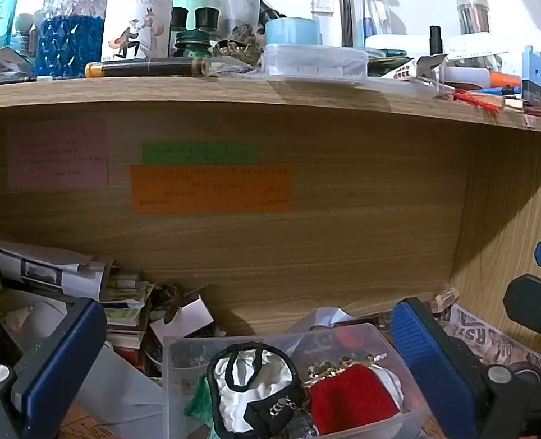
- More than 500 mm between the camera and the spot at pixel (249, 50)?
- no
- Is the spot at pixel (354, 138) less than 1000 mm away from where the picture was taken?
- yes
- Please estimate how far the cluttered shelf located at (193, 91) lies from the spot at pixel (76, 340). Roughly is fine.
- 155 mm
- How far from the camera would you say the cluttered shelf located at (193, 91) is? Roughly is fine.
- 190 mm
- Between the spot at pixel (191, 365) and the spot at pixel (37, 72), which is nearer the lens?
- the spot at pixel (37, 72)
